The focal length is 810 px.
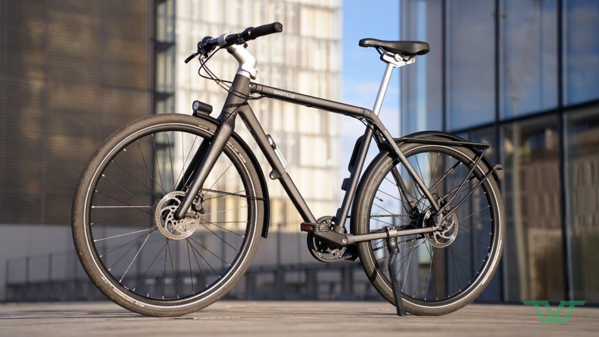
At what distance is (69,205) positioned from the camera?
2755 cm

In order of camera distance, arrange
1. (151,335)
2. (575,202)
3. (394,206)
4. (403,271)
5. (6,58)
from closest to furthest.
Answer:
(151,335) → (394,206) → (575,202) → (403,271) → (6,58)

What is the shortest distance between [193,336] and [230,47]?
1.44 metres

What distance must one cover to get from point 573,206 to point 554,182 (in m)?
0.48

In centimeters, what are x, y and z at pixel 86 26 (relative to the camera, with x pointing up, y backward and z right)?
(479, -2748, -720)

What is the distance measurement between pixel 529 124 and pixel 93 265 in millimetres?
8749

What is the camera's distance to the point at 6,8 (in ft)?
86.6

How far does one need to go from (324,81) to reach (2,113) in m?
20.2

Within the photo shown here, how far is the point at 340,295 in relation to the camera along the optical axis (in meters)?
14.5

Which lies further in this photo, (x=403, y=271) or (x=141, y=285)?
(x=141, y=285)

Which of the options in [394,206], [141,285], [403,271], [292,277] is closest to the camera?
[394,206]

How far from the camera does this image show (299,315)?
354cm

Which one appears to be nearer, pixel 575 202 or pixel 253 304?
pixel 253 304

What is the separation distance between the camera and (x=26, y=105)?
26.4 metres

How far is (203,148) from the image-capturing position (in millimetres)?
3266

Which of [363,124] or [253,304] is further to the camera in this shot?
[253,304]

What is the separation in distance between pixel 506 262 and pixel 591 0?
3603mm

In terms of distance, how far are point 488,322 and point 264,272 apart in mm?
12828

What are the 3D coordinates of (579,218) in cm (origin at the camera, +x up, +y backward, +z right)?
(-62, -1008, 347)

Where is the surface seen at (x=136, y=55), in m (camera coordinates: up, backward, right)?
(3.91, -28.11, -5.63)

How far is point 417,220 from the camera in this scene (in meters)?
3.62

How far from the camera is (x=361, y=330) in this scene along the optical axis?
8.46 ft

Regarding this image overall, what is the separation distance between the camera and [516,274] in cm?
1095
